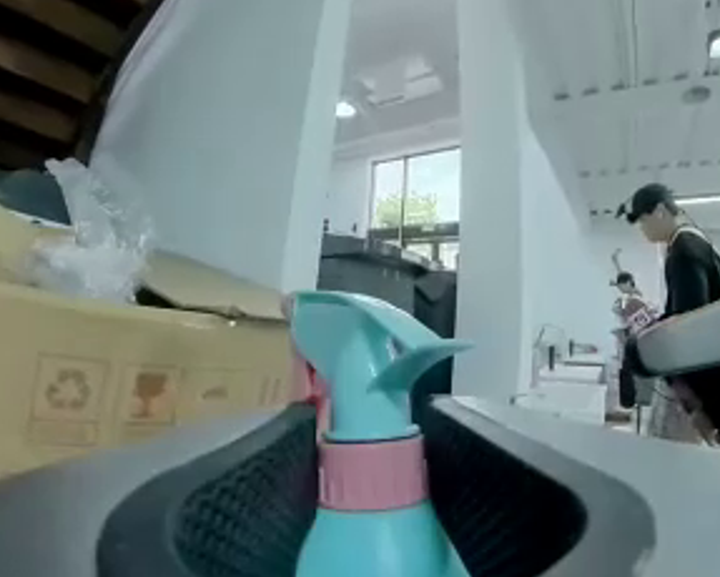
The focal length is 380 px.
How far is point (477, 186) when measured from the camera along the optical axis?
1.410 meters

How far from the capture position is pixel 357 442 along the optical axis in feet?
0.349

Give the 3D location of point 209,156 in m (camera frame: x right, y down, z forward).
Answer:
(-0.408, -0.346, 0.931)

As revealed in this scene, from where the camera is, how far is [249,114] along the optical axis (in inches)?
33.35

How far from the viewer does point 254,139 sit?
81.9cm

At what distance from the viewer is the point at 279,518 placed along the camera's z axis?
95 millimetres

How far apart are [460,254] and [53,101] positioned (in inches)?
78.00

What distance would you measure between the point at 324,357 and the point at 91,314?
218mm

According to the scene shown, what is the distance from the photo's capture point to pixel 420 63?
252.1cm

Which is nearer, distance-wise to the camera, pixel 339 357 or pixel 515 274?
pixel 339 357

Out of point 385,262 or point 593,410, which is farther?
point 593,410

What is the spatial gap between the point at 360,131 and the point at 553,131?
6.354 ft

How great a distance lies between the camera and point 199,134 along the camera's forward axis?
995 millimetres

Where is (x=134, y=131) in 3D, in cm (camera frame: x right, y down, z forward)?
(-97.6, -64.4, 138.2)

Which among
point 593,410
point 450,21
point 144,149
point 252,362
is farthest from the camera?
point 450,21

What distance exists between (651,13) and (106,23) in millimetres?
2956

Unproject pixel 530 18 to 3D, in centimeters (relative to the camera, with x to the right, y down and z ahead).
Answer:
(106.6, -162.0, 183.2)

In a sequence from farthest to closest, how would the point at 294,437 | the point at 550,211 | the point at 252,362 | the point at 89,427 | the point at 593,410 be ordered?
1. the point at 550,211
2. the point at 593,410
3. the point at 252,362
4. the point at 89,427
5. the point at 294,437

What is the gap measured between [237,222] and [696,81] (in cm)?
340.9

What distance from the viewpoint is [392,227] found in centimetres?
386.0

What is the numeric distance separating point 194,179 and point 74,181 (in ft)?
2.120

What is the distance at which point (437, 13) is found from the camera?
1.946m
